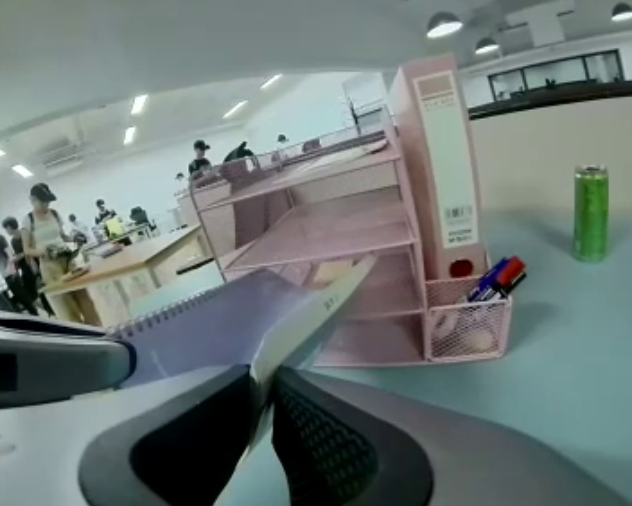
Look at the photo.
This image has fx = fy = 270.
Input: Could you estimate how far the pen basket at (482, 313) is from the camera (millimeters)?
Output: 274
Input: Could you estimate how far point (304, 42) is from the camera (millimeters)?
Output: 3034
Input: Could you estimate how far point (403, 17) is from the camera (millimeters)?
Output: 3807
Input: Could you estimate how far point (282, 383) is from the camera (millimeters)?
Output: 95
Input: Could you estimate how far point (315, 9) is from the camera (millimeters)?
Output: 2933
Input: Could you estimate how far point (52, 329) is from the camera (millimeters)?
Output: 122
